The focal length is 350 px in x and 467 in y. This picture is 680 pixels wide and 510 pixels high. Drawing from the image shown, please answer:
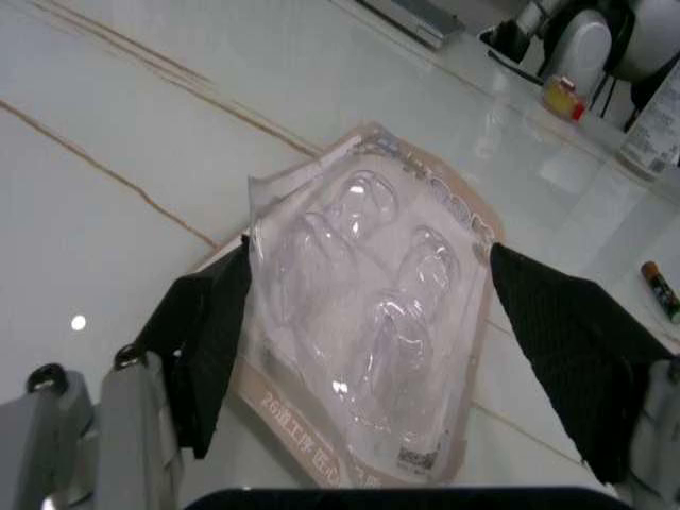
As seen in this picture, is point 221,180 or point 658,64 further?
point 658,64

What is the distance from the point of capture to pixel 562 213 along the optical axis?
11.33 inches

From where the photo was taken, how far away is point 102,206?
0.14m

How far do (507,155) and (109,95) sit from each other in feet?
1.04

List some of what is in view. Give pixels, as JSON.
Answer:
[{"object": "tray", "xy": [367, 340]}]

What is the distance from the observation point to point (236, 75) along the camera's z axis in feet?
0.79

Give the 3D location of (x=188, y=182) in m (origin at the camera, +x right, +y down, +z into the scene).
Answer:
(-0.072, -0.027, 0.166)

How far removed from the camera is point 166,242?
14.1 cm

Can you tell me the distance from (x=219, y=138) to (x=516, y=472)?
0.19 meters

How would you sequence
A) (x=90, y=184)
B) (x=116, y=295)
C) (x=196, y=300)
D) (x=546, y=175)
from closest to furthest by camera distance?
(x=196, y=300) < (x=116, y=295) < (x=90, y=184) < (x=546, y=175)

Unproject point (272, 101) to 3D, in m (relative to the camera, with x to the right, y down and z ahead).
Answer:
(-0.045, -0.080, 0.236)

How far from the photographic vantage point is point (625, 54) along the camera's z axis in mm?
658

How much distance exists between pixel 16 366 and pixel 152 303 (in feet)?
0.13

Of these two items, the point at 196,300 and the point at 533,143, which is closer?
the point at 196,300

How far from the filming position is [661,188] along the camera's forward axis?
1.441 ft

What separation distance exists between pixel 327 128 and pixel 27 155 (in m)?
0.16

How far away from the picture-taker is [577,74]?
25.83 inches

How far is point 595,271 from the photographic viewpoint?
0.25 meters
